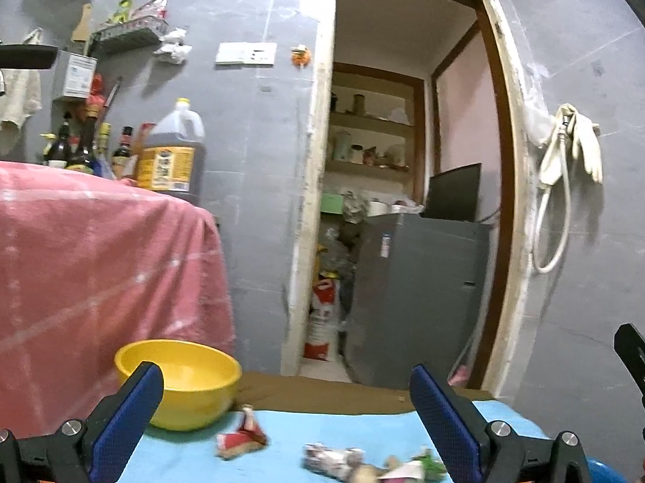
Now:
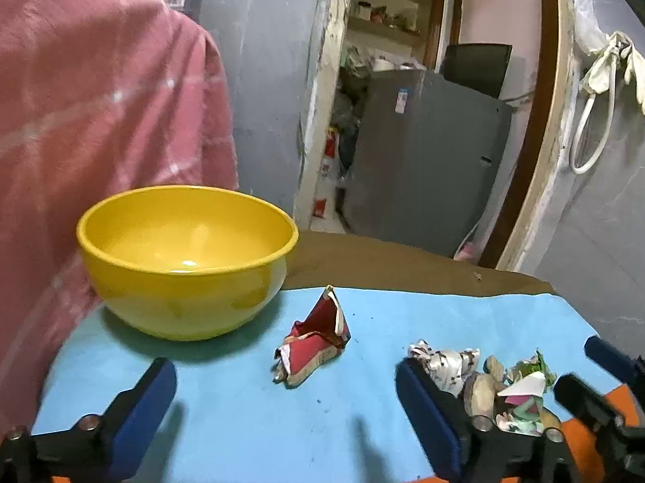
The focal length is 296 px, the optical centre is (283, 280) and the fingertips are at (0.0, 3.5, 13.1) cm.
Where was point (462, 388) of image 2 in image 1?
[348, 473]
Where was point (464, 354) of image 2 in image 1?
[346, 450]
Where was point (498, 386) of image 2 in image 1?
[380, 472]
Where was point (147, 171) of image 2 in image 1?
[159, 326]
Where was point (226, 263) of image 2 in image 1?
[193, 387]
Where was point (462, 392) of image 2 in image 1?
[348, 476]
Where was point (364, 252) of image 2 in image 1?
[303, 388]
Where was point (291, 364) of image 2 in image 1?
[224, 445]
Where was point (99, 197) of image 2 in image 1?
[127, 341]
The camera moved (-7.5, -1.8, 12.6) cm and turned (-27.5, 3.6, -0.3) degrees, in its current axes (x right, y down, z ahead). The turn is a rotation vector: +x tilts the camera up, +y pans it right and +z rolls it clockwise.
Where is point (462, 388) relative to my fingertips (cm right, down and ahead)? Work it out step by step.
Match in image 1: (348, 473)
Lens distortion: too large to triangulate
Depth ~ 15.7 cm
Right of the camera ~ 11.6 cm
Down from the camera ~ 7.0 cm
From the fingertips = (right, down, depth) - fingertips = (11.6, 7.0, 15.7) - (0.0, 3.5, 13.1) = (11.6, 3.5, 2.6) cm
Between the fingers? no
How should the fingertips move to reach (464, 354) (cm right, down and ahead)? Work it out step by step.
Match in image 1: (346, 450)
Lens distortion: too large to triangulate
Depth ~ 16.3 cm
Right of the camera ~ 11.8 cm
Down from the camera ~ 4.9 cm
From the fingertips = (right, down, depth) - fingertips = (11.8, 4.9, 16.3) - (0.0, 3.5, 13.1) = (11.8, 1.4, 3.2) cm
Between the fingers? no
